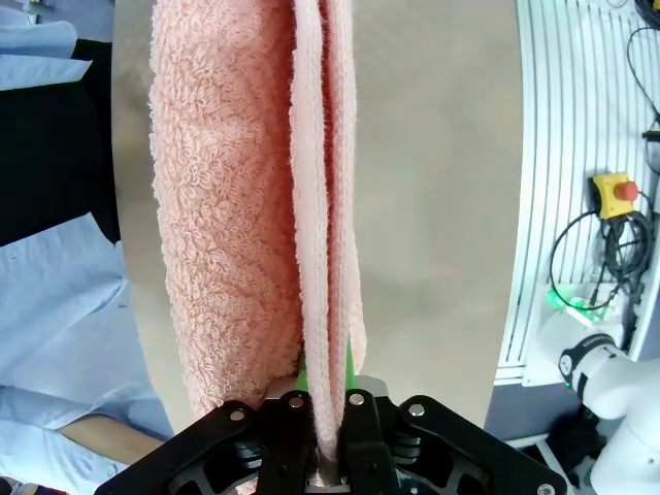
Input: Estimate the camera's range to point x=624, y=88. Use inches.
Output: It's about 21 in away.
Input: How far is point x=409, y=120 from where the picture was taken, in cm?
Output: Close to 46 cm.
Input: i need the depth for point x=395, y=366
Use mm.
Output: It's about 561 mm away.
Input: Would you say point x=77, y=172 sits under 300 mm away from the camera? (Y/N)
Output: N
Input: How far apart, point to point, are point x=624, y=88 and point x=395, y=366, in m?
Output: Around 0.73 m, point to point.
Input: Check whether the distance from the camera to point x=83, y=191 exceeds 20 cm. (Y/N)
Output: Y
